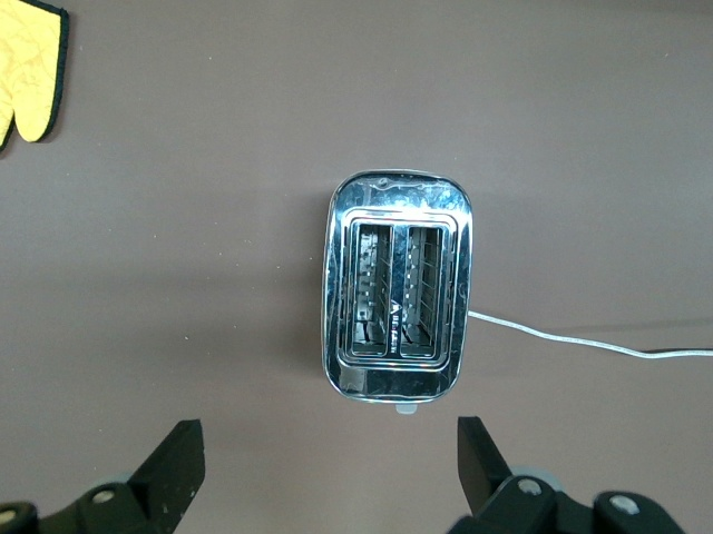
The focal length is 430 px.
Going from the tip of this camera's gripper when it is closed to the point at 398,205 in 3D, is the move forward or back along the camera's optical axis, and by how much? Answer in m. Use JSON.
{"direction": "forward", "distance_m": 0.278}

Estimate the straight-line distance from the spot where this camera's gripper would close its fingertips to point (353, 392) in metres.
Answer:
0.32

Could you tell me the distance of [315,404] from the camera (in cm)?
64.7

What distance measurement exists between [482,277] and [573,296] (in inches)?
5.47

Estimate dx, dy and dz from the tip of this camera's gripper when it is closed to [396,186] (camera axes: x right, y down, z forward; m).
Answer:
(0.048, -0.144, 0.278)

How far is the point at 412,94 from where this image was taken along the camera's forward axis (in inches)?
23.63

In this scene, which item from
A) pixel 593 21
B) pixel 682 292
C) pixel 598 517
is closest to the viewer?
pixel 598 517

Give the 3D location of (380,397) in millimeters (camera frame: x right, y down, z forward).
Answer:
(23, 142, 472)

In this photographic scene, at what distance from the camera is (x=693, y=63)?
23.62 inches

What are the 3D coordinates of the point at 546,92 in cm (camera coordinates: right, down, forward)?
(26.3, -24.8, 60.2)

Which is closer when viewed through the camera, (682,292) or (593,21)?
(593,21)

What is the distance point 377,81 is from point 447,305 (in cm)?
33.5

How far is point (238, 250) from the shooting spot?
24.37 inches

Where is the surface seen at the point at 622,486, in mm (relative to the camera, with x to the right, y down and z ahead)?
(412, 342, 669)

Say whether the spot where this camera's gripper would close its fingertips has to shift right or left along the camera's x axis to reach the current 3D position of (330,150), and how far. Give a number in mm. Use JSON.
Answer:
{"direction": "left", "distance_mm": 30}

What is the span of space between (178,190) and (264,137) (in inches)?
5.65

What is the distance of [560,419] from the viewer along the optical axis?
0.66 m

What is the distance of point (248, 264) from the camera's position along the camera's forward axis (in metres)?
0.62

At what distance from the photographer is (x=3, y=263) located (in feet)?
2.02

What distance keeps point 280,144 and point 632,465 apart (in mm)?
724

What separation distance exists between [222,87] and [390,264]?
36.1 centimetres

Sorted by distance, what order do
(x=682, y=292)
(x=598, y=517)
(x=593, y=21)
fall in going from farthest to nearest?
(x=682, y=292), (x=593, y=21), (x=598, y=517)

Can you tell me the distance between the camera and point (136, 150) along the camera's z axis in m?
0.60

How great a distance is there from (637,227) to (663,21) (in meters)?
0.28

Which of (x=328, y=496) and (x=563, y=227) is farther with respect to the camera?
(x=328, y=496)

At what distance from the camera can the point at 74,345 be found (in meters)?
0.63

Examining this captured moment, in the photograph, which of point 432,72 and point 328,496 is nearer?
point 432,72
